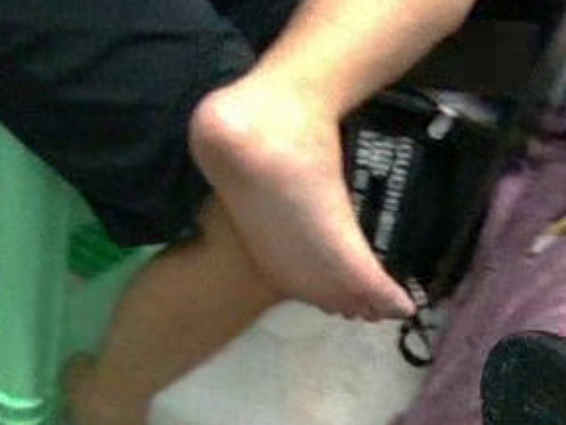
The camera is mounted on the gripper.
1. What's the depth of pixel (50, 176) in this frame?
a. 57 in
b. 31 in
b.
2. Need depth of pixel (103, 93) from the camera.
a. 39 in
b. 18 in
c. 27 in
c.
3. Find the depth of pixel (409, 8).
a. 30 in
b. 17 in
c. 51 in
a.
4. Find the real distance, not the image one, between pixel (50, 176) and pixel (6, 353).
a. 16 in
b. 9 in
c. 5 in
b.
5. Give me the range from the camera to pixel (529, 231).
a. 45 in
b. 24 in
c. 13 in
d. 7 in
a.
6. Depth reading at pixel (148, 178)?
a. 19 in
b. 39 in
c. 27 in
d. 13 in
c.
7. Compute the depth of pixel (6, 353) in camera coordinates.
a. 35 in
b. 21 in
c. 12 in
d. 59 in
a.
8. Tell me how far into the scene pixel (474, 333) sits, measured from the camera.
a. 41 in
b. 87 in
c. 127 in
d. 60 in
a.
